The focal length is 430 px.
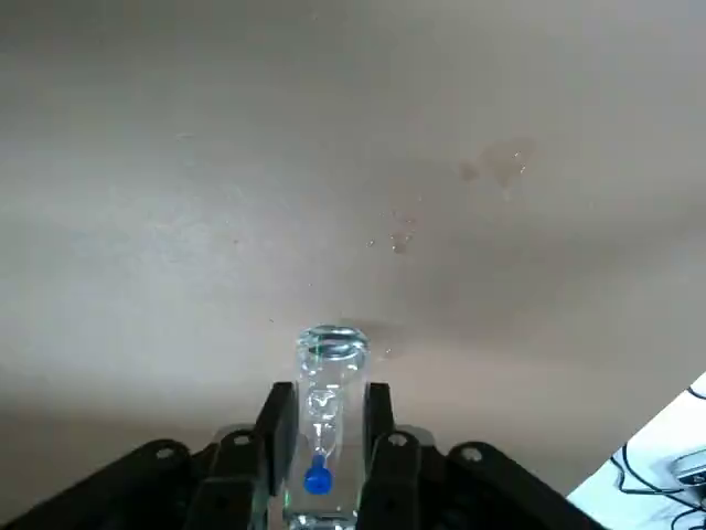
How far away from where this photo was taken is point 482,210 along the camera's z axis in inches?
12.00

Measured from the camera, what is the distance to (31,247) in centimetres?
32.2

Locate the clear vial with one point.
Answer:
[330,382]

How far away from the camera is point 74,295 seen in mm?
353

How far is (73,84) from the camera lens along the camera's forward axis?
0.813ft

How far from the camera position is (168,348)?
0.395 m

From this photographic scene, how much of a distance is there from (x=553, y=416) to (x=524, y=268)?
0.727 ft

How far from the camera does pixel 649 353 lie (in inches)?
15.88

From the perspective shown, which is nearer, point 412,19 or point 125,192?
point 412,19

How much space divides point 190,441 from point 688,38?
1.850 ft

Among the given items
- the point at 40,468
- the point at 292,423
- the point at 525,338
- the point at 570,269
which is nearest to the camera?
the point at 292,423

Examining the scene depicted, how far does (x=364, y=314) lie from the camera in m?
0.367

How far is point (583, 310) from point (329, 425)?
31.1 centimetres

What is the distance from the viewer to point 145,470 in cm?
9.8

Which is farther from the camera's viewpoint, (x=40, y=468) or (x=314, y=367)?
(x=40, y=468)

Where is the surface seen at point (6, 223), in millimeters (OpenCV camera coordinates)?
(-253, -35, 308)

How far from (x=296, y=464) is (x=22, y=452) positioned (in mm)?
557

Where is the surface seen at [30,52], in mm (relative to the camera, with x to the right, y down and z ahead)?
(-181, -122, 237)
